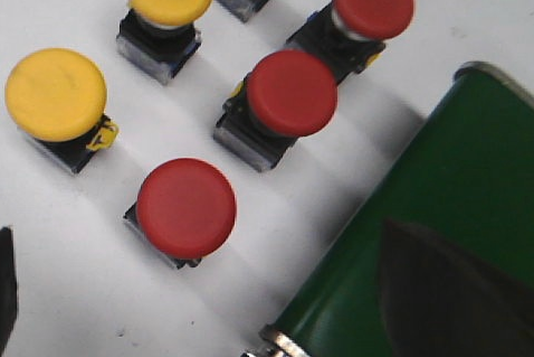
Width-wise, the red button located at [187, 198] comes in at 38 mm.
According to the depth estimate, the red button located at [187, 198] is 207 mm from the camera.
